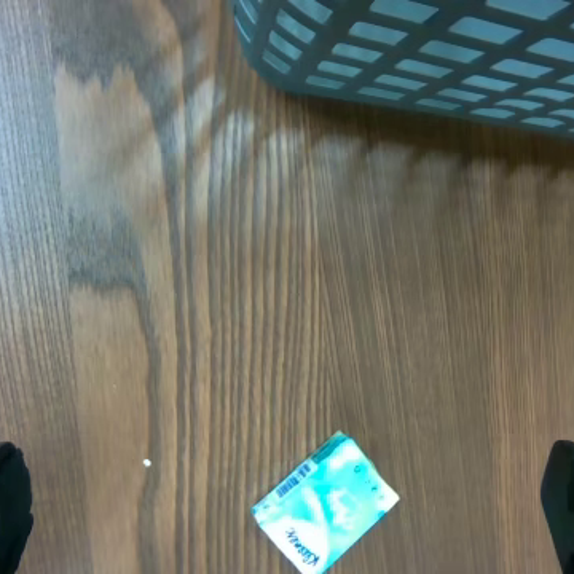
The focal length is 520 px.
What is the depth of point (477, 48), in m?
0.215
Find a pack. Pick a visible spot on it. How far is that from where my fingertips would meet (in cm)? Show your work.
Where the fingertips would meet: pixel (281, 471), depth ≈ 9.5 cm
Pack: pixel (324, 503), depth ≈ 30.7 cm
Forward = object depth − fingertip depth = 30.7 − 9.5 = 21.2 cm
Right of the fingertips ≈ 2.3 cm
Down from the fingertips ≈ 9.4 cm
Distance = √(forward² + right² + down²) = √(21.2² + 2.3² + 9.4²) = 23.3 cm
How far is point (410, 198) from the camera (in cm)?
35.2
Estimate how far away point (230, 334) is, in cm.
31.9
